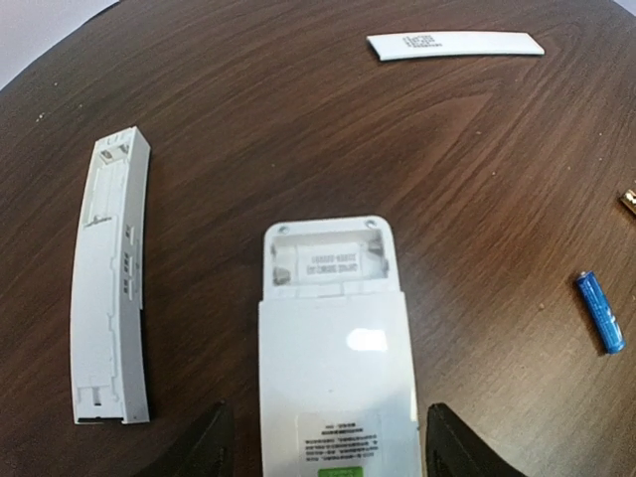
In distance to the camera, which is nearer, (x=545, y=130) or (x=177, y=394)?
(x=177, y=394)

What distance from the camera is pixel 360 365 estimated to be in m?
0.111

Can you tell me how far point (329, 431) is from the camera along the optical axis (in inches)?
4.04

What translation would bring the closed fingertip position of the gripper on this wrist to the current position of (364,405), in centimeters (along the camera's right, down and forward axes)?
(1.2, 0.1, 1.3)

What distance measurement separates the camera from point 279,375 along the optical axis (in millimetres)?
111

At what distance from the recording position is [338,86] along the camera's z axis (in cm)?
18.9

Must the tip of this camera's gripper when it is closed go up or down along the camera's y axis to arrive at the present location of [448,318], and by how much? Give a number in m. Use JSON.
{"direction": "up", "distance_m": 0.023}

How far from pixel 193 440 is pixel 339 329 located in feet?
0.209

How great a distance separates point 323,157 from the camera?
0.551 feet

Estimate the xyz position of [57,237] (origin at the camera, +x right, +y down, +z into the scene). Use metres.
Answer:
(-0.165, -0.007, 0.158)

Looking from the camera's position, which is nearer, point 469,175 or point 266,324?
point 266,324

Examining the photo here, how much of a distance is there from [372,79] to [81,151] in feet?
0.668

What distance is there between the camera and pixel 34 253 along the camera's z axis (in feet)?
0.507

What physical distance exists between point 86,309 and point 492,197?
0.649 ft

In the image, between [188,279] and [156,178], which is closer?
[188,279]

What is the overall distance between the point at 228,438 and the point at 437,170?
0.496ft

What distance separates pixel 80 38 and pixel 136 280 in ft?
1.167

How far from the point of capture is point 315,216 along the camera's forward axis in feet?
0.506

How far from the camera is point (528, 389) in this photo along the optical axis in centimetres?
11.9

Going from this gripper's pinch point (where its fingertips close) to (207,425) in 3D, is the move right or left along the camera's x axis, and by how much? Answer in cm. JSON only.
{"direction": "left", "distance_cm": 3.3}

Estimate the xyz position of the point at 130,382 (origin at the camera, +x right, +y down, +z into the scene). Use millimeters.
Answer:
(-79, 53, 111)

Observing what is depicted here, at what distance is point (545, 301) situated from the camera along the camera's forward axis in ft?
0.437

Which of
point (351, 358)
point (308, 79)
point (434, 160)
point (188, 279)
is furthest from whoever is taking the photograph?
point (308, 79)

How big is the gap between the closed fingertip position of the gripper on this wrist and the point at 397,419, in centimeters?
2.6

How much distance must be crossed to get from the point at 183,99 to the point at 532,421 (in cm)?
26.6

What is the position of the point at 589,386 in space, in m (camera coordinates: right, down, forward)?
(0.124, 0.065, 0.115)

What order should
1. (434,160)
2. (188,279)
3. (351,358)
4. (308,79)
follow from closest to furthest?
1. (351,358)
2. (188,279)
3. (434,160)
4. (308,79)
